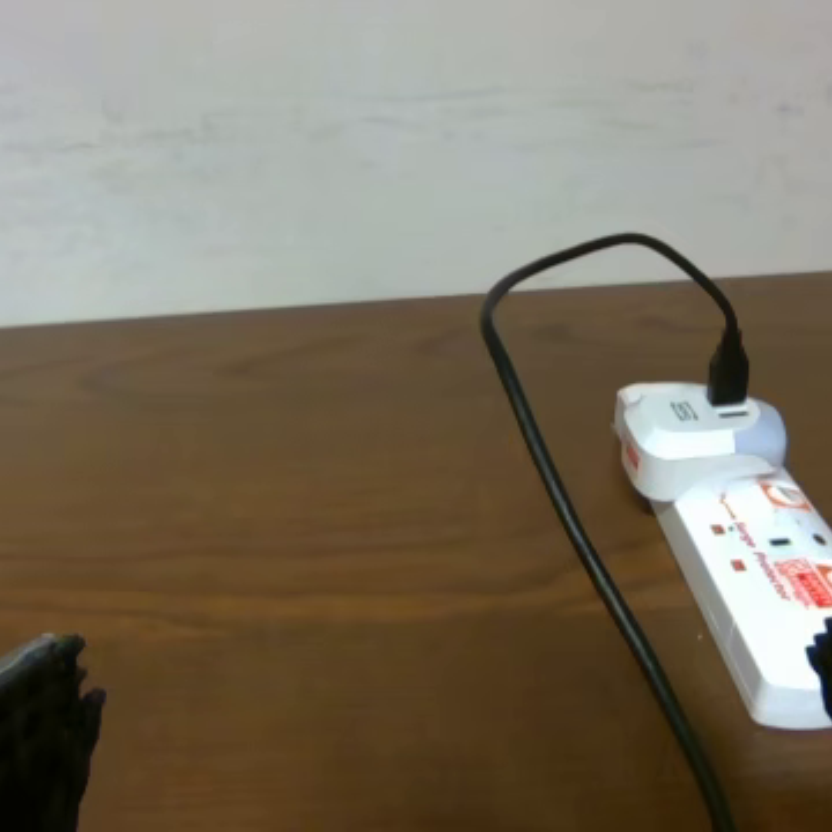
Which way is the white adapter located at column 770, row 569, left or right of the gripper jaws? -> Right.
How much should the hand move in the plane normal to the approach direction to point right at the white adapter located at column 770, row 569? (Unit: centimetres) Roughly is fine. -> 14 cm right, 11 cm down.
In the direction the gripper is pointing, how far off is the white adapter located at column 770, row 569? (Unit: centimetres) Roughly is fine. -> Around 18 cm.
